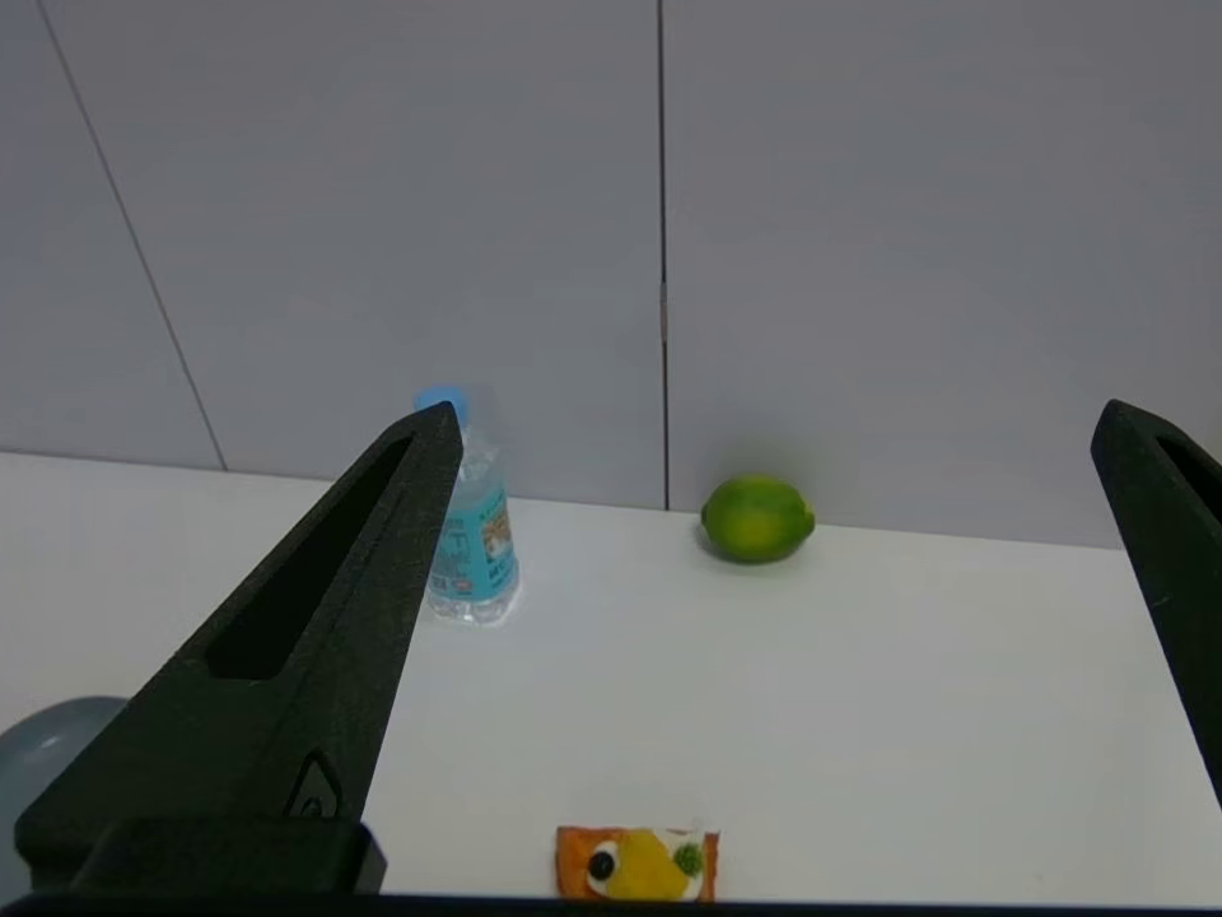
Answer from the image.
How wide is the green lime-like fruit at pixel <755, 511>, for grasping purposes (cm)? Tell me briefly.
The estimated width of the green lime-like fruit at pixel <755, 511> is 7.2 centimeters.

